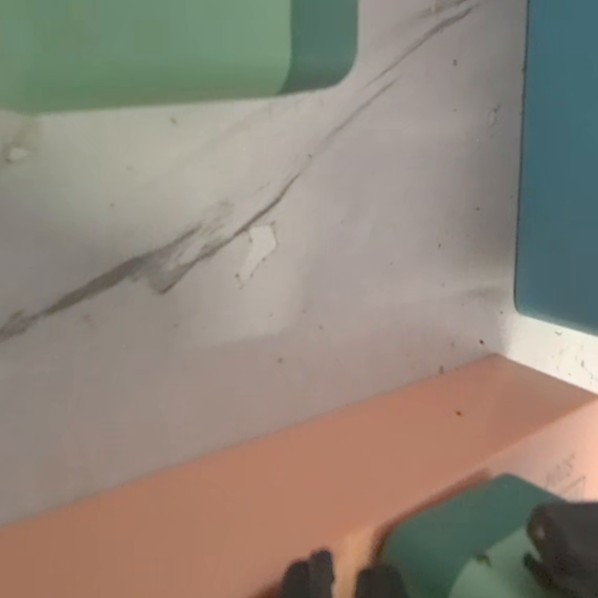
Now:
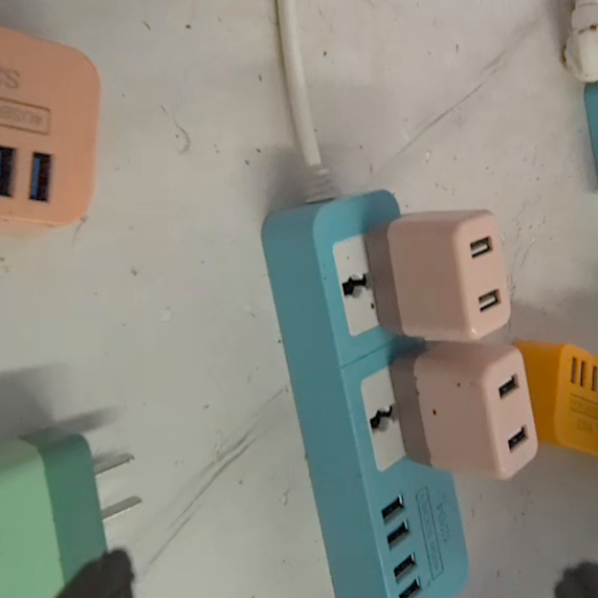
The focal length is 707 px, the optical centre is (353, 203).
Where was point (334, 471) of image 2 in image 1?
[580, 89]
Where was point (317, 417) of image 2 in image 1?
out of view
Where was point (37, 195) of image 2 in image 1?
out of view
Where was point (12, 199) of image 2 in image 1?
out of view
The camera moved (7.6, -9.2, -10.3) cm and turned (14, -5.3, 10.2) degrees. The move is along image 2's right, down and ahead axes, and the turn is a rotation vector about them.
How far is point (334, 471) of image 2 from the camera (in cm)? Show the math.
Match in image 1: (580, 89)
Lens distortion: small, but non-square pixels can throw off triangulation
Depth ≈ 27.3 cm
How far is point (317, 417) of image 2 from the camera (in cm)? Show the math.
Match in image 1: out of view, so can't triangulate
Depth ≈ 27.3 cm
